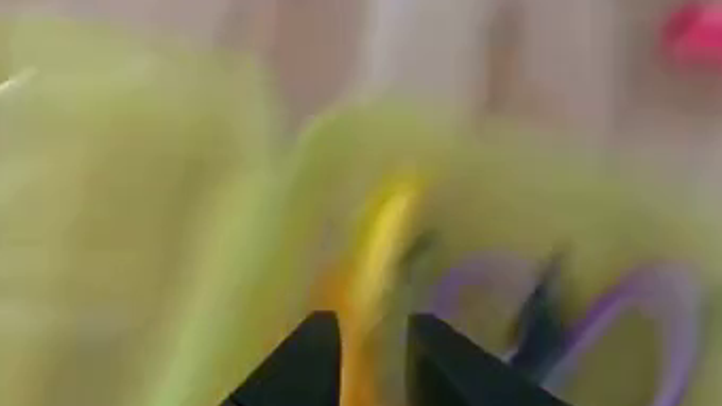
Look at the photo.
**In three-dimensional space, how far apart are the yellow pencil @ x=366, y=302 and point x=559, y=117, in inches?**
3.8 inches.

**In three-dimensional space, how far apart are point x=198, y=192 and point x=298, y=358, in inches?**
6.1 inches.

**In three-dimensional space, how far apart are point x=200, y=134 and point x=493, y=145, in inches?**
4.0 inches.

